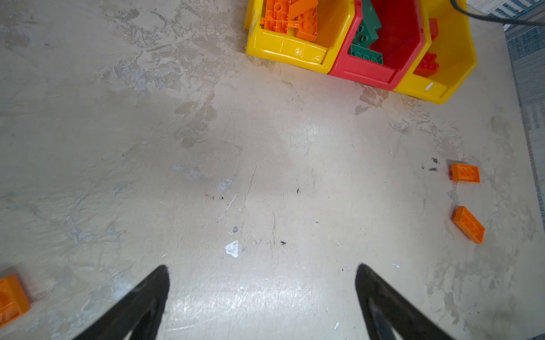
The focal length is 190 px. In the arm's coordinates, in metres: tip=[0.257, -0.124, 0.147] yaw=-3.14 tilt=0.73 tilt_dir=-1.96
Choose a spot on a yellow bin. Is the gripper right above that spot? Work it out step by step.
Yellow bin: pixel (271, 45)
Going straight down, the gripper lands at: (222, 234)
Gap right in the picture: about 0.046 m
Gap up in the picture: about 0.211 m
Picture right, in the arm's axes = (cos(yaw), sin(yaw)) = (cos(-3.14), sin(-3.14)) = (-1.000, -0.002)
Picture up, in the arm's axes = (-sin(yaw), cos(yaw)) = (0.002, -1.000)
Move = gap right * picture right + gap up * picture up = 0.046 * (-1.000, -0.002) + 0.211 * (0.002, -1.000) = (-0.046, -0.211) m
New position = tip + move = (0.257, -0.124) + (-0.046, -0.211) = (0.211, -0.335) m
Length of the move = sqrt((-0.046)^2 + (-0.211)^2) = 0.216 m
Lined up (within 0.02 m)? 0.216 >= 0.02, so no
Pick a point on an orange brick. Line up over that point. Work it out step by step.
Orange brick: pixel (464, 220)
Going straight down, the gripper lands at: (222, 234)
Gap right in the picture: about 0.420 m
Gap up in the picture: about 0.004 m
Picture right, in the arm's axes = (cos(yaw), sin(yaw)) = (cos(-3.14), sin(-3.14)) = (-1.000, -0.002)
Picture up, in the arm's axes = (-sin(yaw), cos(yaw)) = (0.002, -1.000)
Move = gap right * picture right + gap up * picture up = 0.420 * (-1.000, -0.002) + 0.004 * (0.002, -1.000) = (-0.420, -0.005) m
New position = tip + move = (0.257, -0.124) + (-0.420, -0.005) = (-0.163, -0.129) m
Length of the move = sqrt((-0.420)^2 + (-0.005)^2) = 0.420 m
Lined up before the move (within 0.02 m)? 0.420 >= 0.02, so no
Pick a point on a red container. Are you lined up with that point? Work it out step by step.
Red container: pixel (400, 43)
Going straight down, the gripper lands at: (222, 234)
Gap right in the picture: about 0.247 m
Gap up in the picture: about 0.254 m
Picture right, in the arm's axes = (cos(yaw), sin(yaw)) = (cos(-3.14), sin(-3.14)) = (-1.000, -0.002)
Picture up, in the arm's axes = (-sin(yaw), cos(yaw)) = (0.002, -1.000)
Move = gap right * picture right + gap up * picture up = 0.247 * (-1.000, -0.002) + 0.254 * (0.002, -1.000) = (-0.246, -0.254) m
New position = tip + move = (0.257, -0.124) + (-0.246, -0.254) = (0.011, -0.378) m
Length of the move = sqrt((-0.246)^2 + (-0.254)^2) = 0.354 m
Lined up (within 0.02 m)? 0.354 >= 0.02, so no
